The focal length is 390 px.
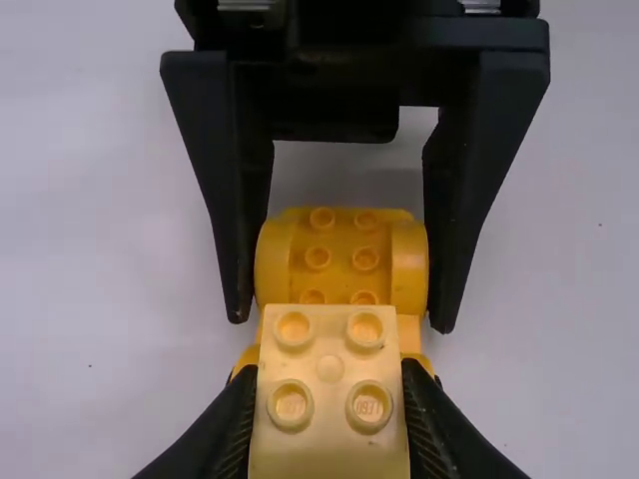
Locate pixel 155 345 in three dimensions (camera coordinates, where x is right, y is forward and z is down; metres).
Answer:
(-0.064, 0.143, 0.038)

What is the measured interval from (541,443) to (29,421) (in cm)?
16.8

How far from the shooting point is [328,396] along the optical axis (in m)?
0.083

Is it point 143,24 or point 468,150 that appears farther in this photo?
point 143,24

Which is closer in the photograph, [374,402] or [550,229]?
[374,402]

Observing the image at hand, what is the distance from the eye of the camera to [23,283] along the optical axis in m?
0.160

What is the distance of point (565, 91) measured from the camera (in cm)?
19.9

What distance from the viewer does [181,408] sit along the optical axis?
0.429 ft

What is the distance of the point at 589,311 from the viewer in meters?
0.139

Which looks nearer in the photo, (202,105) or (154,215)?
(202,105)

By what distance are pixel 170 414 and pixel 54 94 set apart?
8.04 inches

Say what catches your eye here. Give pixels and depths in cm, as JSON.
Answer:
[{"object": "pale yellow block", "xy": [329, 400], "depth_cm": 8.2}]

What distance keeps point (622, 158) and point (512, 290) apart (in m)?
0.090

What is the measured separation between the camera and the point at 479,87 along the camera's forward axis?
9.9 centimetres

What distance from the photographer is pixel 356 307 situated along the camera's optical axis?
9.5 cm

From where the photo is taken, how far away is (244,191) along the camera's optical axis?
114 mm

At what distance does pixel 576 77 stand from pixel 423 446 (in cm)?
21.7

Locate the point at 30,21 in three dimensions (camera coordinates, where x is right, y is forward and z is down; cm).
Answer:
(-20.7, 27.0, -15.4)
